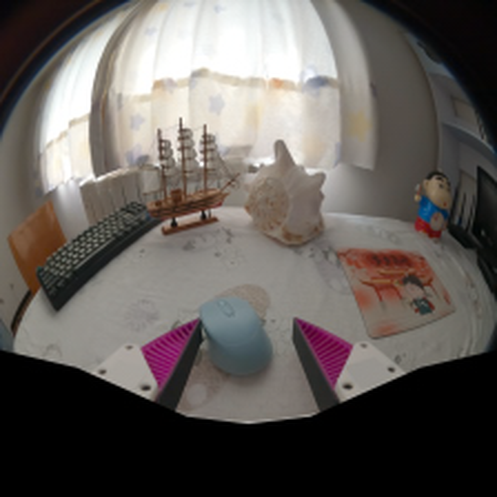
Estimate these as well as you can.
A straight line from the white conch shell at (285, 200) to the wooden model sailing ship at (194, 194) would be 190 mm long.
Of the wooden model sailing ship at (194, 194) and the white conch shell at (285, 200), the white conch shell is less tall.
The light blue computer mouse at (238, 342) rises 40 mm from the tabletop.
